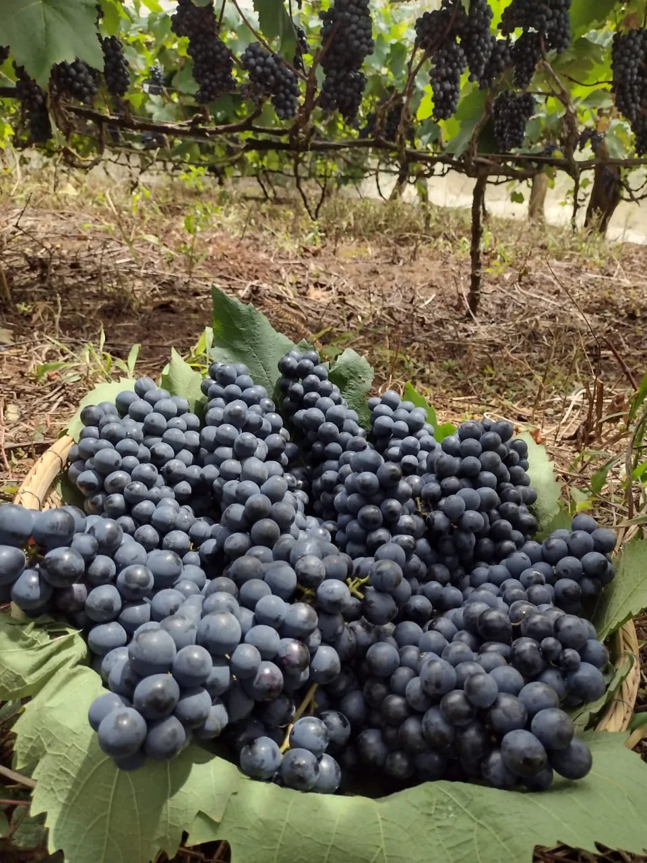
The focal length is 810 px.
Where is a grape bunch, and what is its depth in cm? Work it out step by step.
Pixel: (447, 79)
Endpoints: (442, 119), (452, 40)
Size in the image = √((452 - 442)² + (119 - 40)²) = 80 px
Real size ≈ 14.2 cm
Depth = focal length · real size / size in the image = 810 · 14.2 / 80 = 143.8 cm
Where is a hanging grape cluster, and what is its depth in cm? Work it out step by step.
Pixel: (34, 105)
Endpoints: (20, 65), (45, 142)
Size in the image = √((45 - 20)² + (142 - 65)²) = 81 px
Real size ≈ 15.3 cm
Depth = focal length · real size / size in the image = 810 · 15.3 / 81 = 153.0 cm
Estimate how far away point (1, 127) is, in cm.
209.0
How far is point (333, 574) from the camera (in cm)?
73.7
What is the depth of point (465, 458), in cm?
83.5
